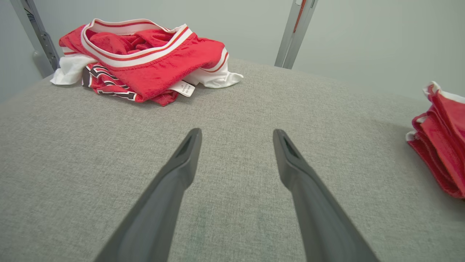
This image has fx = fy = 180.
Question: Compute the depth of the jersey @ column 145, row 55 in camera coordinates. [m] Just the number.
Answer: 0.225

